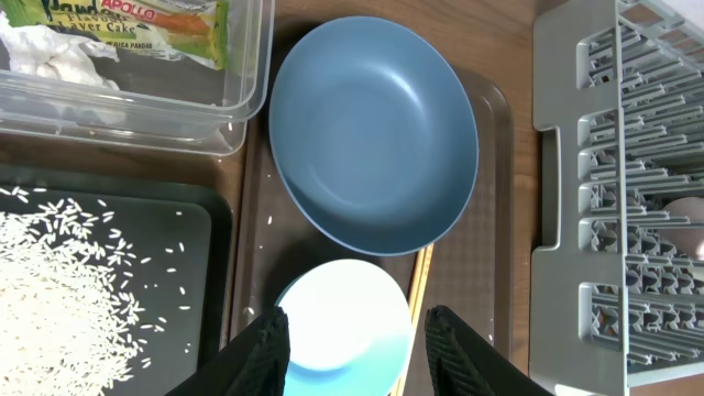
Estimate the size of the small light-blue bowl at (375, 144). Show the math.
Actual span: about 20.2 cm
Opposite edges: (319, 26), (427, 243)
Span in the image = sqrt((427 - 319)^2 + (243 - 26)^2) = 242 px
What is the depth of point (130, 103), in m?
0.18
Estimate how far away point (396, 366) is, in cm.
29.0
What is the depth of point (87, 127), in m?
0.24
